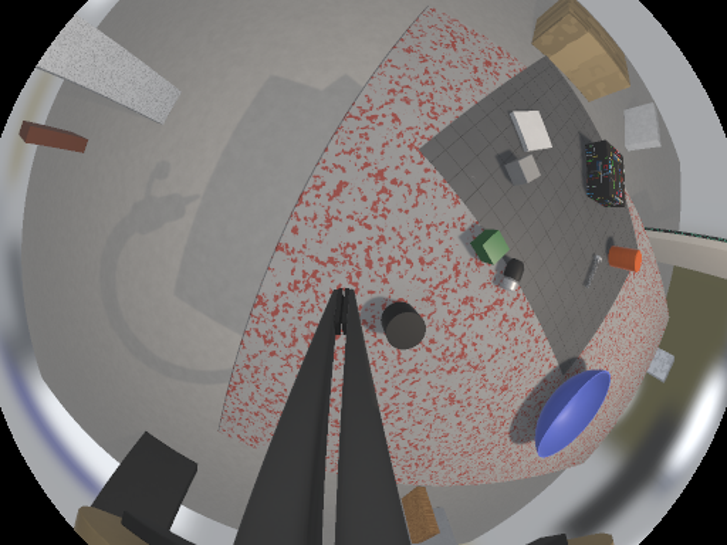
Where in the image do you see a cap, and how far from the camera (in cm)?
(402, 325), 20.6 cm

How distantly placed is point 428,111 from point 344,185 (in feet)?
0.388

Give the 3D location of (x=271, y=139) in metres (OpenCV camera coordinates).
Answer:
(-0.438, -0.635, 0.976)

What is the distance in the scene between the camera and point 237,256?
106.6cm

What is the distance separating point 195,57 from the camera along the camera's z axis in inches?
31.32

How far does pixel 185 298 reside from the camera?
1.078 m

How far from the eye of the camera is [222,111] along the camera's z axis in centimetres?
91.2

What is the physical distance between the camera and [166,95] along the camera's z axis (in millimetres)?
755

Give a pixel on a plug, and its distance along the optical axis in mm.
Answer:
(513, 274), 219 mm

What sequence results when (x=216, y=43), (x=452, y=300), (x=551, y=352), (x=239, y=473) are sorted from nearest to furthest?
(x=452, y=300) → (x=551, y=352) → (x=216, y=43) → (x=239, y=473)

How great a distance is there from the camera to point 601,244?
248mm

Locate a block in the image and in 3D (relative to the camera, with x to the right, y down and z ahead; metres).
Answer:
[523, 171], at (0.163, -0.104, 0.193)

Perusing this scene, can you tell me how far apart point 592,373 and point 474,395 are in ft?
0.697

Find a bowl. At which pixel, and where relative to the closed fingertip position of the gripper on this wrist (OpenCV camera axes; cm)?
(572, 413), offset (42.9, 27.1, 16.4)

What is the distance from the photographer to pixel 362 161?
20.7 cm

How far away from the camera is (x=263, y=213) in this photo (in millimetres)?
1040

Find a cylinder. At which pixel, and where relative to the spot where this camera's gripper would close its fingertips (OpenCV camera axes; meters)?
(625, 259), offset (0.420, -0.033, 0.088)

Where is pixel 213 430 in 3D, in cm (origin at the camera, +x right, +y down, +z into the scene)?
(-109.9, 116.2, 125.9)

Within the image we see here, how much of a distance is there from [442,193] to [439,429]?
30.3 centimetres

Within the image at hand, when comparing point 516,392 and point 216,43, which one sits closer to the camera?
point 516,392

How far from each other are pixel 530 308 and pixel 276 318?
11.76 inches

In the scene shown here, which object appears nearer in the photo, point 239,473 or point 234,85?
point 234,85

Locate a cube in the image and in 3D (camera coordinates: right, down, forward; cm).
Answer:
(490, 246), at (12.0, -2.5, 20.6)
